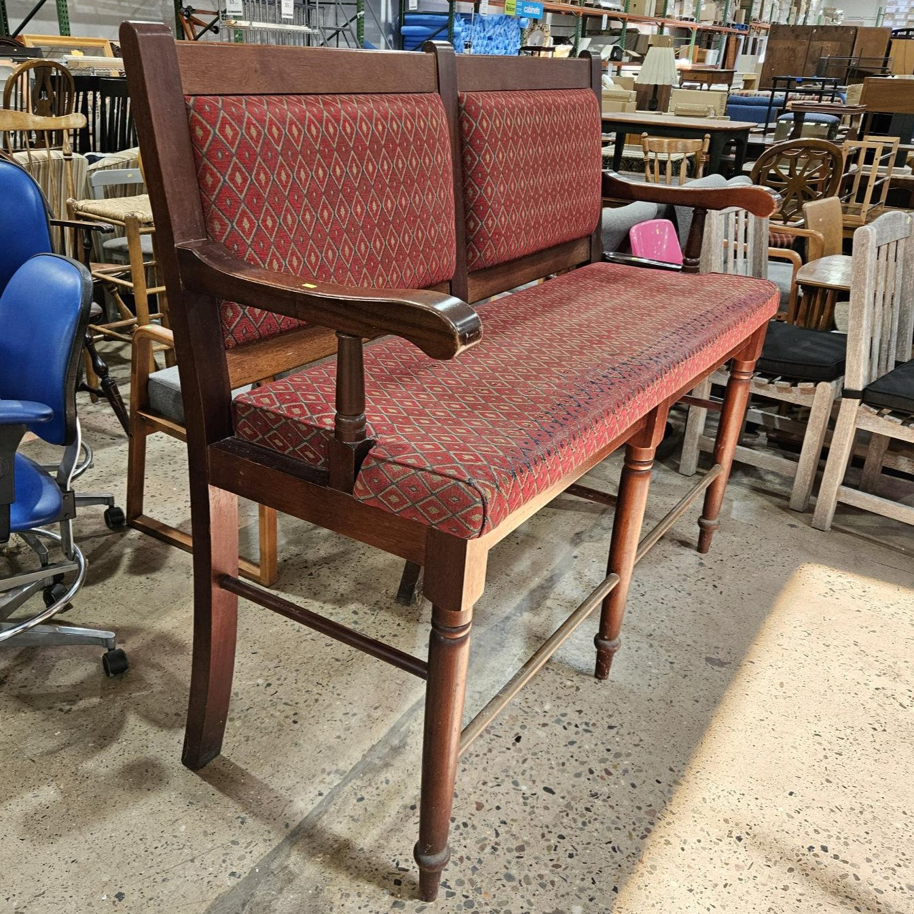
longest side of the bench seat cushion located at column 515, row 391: 4 ft
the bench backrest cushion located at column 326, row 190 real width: 2 ft
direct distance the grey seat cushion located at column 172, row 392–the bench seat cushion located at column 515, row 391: 4 ft
